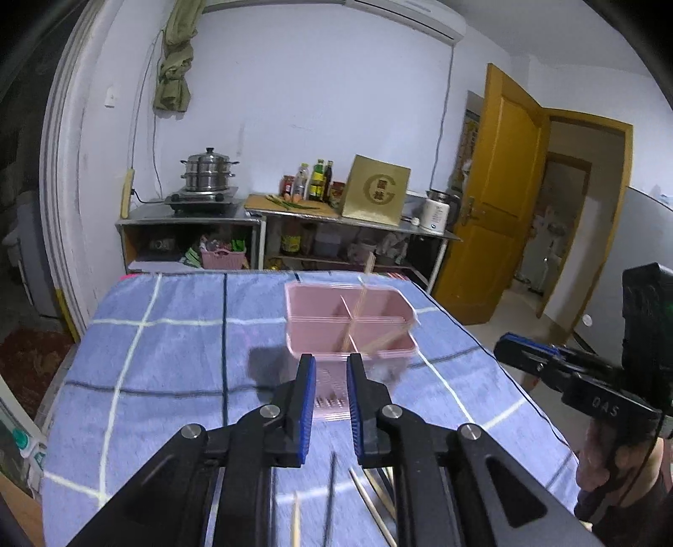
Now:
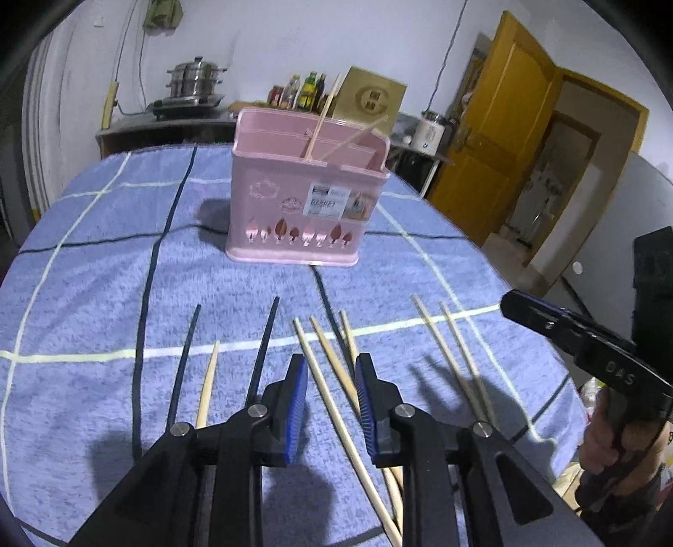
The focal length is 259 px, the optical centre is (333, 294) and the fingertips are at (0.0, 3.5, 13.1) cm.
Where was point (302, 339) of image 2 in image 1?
[357, 482]
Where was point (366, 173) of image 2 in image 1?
[400, 354]
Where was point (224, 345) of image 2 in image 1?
[302, 493]
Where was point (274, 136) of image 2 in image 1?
[320, 324]
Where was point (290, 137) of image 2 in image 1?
[333, 323]
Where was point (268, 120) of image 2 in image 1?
[307, 296]
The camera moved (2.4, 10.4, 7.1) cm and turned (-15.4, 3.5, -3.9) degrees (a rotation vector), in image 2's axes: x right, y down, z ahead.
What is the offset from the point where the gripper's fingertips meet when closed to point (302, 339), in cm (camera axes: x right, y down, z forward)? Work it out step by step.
Match in image 1: (357, 482)
Lens distortion: too large to triangulate
Depth ≈ 20.3 cm
Right of the camera = (x − centre x) × depth ÷ focal length = (302 − 333) × 20.3 ÷ 259 = -2.4 cm
Down from the camera = (y − centre y) × depth ÷ focal length = (339 − 294) × 20.3 ÷ 259 = 3.5 cm
From the fingertips = (right, down, depth) − fingertips = (-2.4, 3.5, 20.3) − (0.0, 3.5, 13.1) = (-2.4, 0.0, 7.2) cm
Between the fingers? no
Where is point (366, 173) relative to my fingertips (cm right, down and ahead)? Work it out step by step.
Match in image 1: (400, 354)
Lens distortion: too large to triangulate
Depth ≈ 21.2 cm
Right of the camera ≈ 3.0 cm
Down from the camera ≈ -10.8 cm
From the fingertips = (right, down, depth) − fingertips = (3.0, -10.8, 21.2) − (0.0, 3.5, 13.1) = (3.0, -14.3, 8.1) cm
Between the fingers? no
